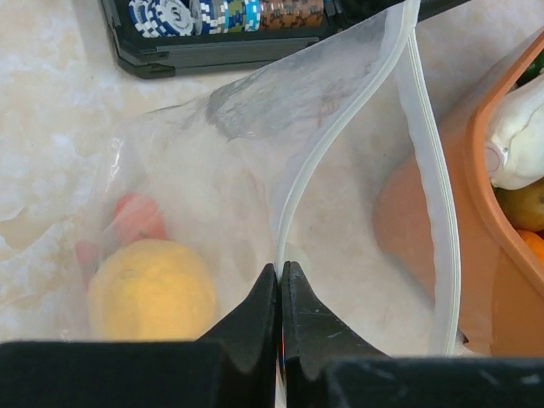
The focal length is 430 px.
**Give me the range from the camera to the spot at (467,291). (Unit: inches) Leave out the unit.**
14.3

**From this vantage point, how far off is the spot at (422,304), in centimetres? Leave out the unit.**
44.2

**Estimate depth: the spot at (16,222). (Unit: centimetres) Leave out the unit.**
33.5

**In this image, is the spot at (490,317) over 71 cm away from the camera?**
No.

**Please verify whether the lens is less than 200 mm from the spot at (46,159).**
No.

